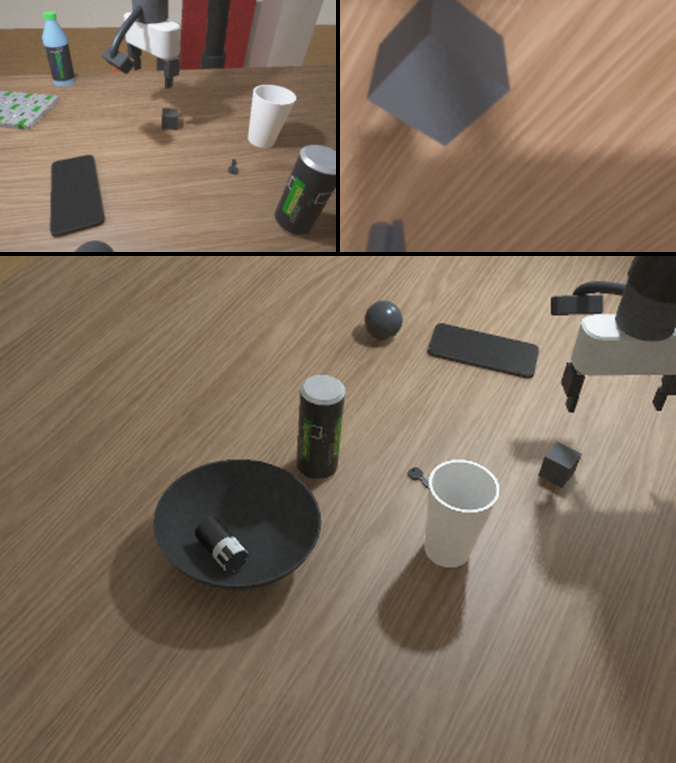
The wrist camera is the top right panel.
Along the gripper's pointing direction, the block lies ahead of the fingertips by 6.9 cm.
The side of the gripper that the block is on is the left.
